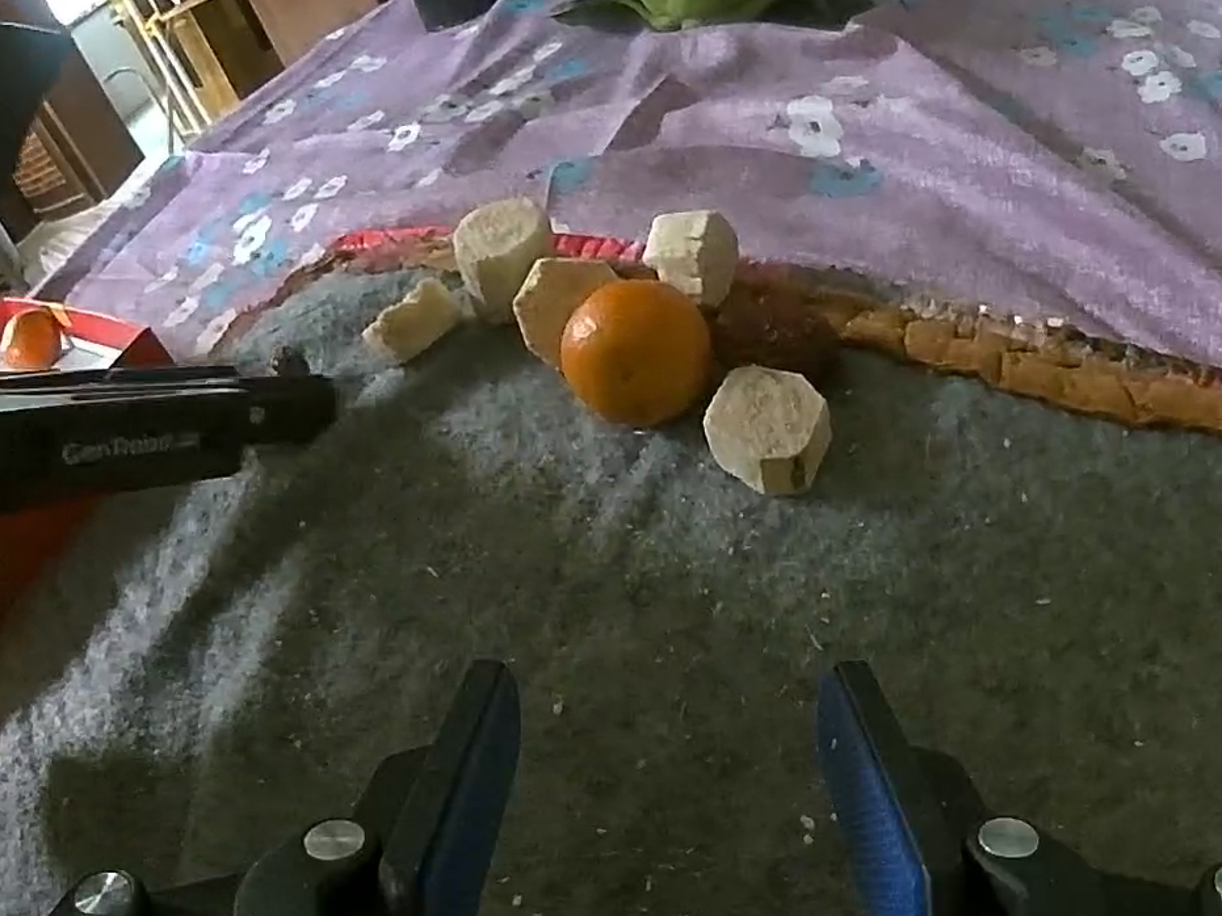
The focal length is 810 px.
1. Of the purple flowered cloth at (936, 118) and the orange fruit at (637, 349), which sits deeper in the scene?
the purple flowered cloth
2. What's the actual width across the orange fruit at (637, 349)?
approx. 3.3 centimetres
